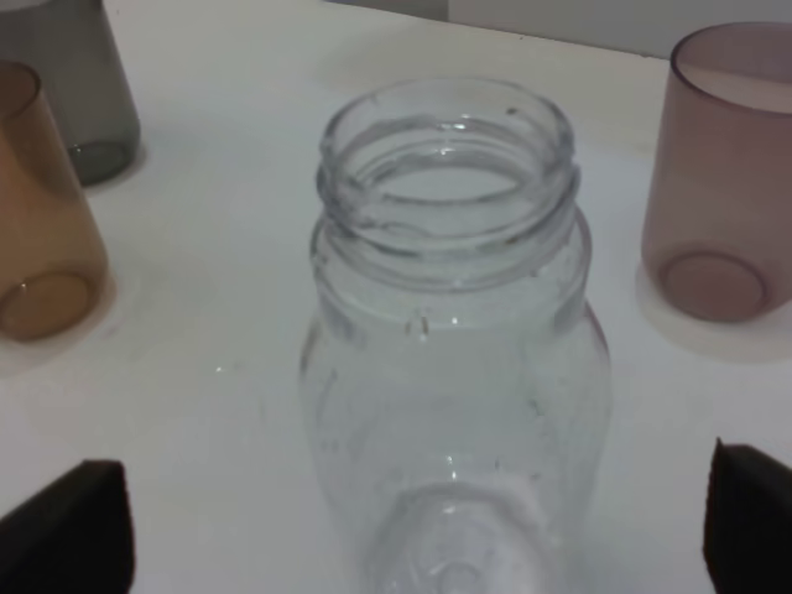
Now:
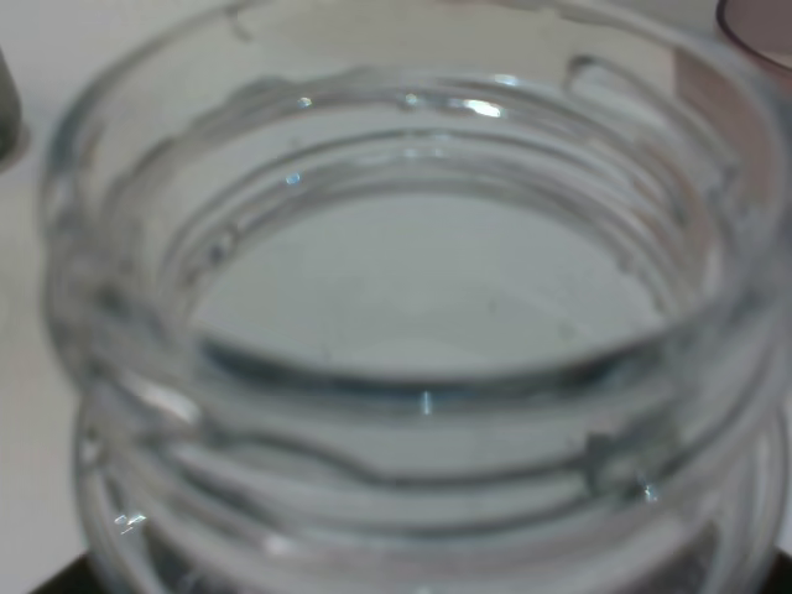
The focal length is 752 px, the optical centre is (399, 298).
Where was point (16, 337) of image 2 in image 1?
[147, 303]
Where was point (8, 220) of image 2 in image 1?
[132, 219]
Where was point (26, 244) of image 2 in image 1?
[148, 236]
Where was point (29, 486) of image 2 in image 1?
[166, 404]
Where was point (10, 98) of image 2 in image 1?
[131, 124]
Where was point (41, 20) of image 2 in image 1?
[142, 60]
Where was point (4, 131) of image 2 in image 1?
[126, 150]
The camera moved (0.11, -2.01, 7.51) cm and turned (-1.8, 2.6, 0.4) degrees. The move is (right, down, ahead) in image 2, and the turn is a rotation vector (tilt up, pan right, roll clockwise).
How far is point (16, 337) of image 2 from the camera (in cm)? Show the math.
Match in image 1: (147, 303)
Lens distortion: small
With the camera's turn undone = (147, 303) rotated by (1.8, -2.6, -0.4) degrees = (108, 281)
Parallax in x = 108 - 16 = 92 px
Pixels from centre = 108 - 399 = -291 px
Depth = (focal length · move right - pixels from centre · move ahead) / parallax = (752 · 0.11 - (-291) · 7.51) / 92 = (82.72 - (-2185.41)) / 92 = 2268.13 / 92 = 24.7 cm
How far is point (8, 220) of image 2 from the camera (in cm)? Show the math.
Match in image 1: (132, 219)
Lens distortion: small
With the camera's turn undone = (132, 219) rotated by (1.8, -2.6, -0.4) degrees = (91, 195)
Parallax in x = 91 - 8 = 83 px
Pixels from centre = 91 - 399 = -308 px
Depth = (focal length · move right - pixels from centre · move ahead) / parallax = (752 · 0.11 - (-308) · 7.51) / 83 = (82.72 - (-2313.08)) / 83 = 2395.8 / 83 = 28.9 cm
